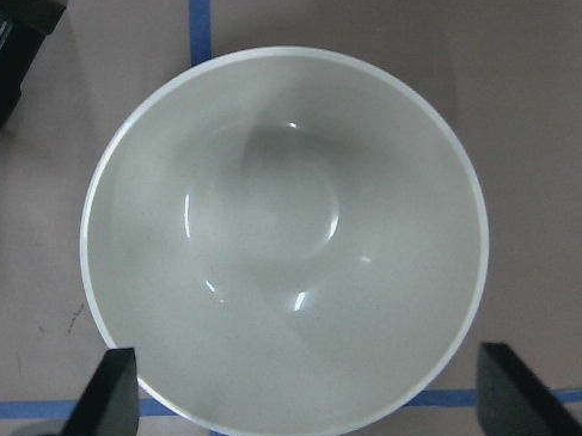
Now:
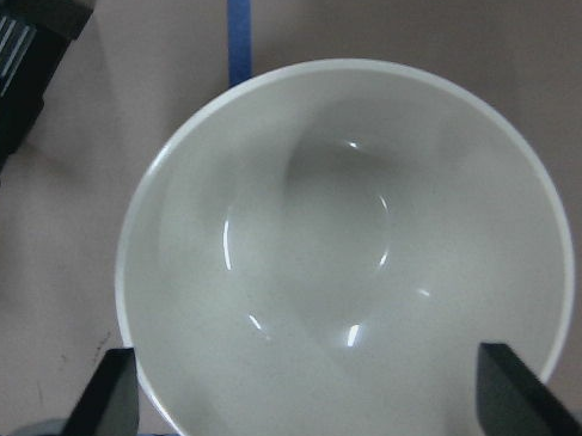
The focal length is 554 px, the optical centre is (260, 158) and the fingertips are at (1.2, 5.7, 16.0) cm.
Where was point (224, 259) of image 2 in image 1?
[185, 233]
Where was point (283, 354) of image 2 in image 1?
[240, 319]
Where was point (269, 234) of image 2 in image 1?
[228, 211]
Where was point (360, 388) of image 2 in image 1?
[309, 349]
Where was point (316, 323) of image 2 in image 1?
[270, 290]
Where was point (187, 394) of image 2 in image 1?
[151, 356]
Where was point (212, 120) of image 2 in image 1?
[165, 101]
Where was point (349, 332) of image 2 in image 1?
[300, 298]
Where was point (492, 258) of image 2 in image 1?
[425, 229]
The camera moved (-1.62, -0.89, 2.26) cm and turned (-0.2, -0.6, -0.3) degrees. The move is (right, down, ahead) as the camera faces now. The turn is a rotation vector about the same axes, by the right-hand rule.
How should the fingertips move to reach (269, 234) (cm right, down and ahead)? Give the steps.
In image 1: (228, 211)
Lens distortion: small
With the camera's turn undone = (228, 211) rotated by (0.2, 0.6, 0.3) degrees = (234, 209)
Shift in x = 234 − 269 = -35 px
Pixels from centre = 234 − 260 = -26 px
Depth = (focal length × move right − pixels from centre × move ahead) ÷ shift = (554 × (-1.62) − (-26) × 2.26) ÷ (-35) = (-897.48 − (-58.76)) ÷ (-35) = -838.72 ÷ (-35) = 24.0 cm
Right of the camera = (x − centre x) × depth ÷ focal length = (269 − 260) × 24.0 ÷ 554 = 0.4 cm
Down from the camera = (y − centre y) × depth ÷ focal length = (234 − 158) × 24.0 ÷ 554 = 3.3 cm
From the fingertips = (right, down, depth) − fingertips = (0.4, 3.3, 24.0) − (1.2, 5.7, 16.0) = (-0.8, -2.4, 8.0) cm
Would closing now pinch that exact spot? no
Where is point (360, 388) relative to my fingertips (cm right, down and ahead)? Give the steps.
In image 1: (309, 349)
Lens distortion: small
With the camera's turn undone = (309, 349) rotated by (0.2, 0.6, 0.3) degrees = (314, 347)
Shift in x = 314 − 360 = -46 px
Pixels from centre = 314 − 260 = 54 px
Depth = (focal length × move right − pixels from centre × move ahead) ÷ shift = (554 × (-1.62) − 54 × 2.26) ÷ (-46) = (-897.48 − 122.04) ÷ (-46) = -1019.52 ÷ (-46) = 22.2 cm
Right of the camera = (x − centre x) × depth ÷ focal length = (360 − 260) × 22.2 ÷ 554 = 4.0 cm
Down from the camera = (y − centre y) × depth ÷ focal length = (388 − 158) × 22.2 ÷ 554 = 9.2 cm
From the fingertips = (right, down, depth) − fingertips = (4.0, 9.2, 22.2) − (1.2, 5.7, 16.0) = (2.8, 3.5, 6.2) cm
Would closing now pinch that exact spot? no
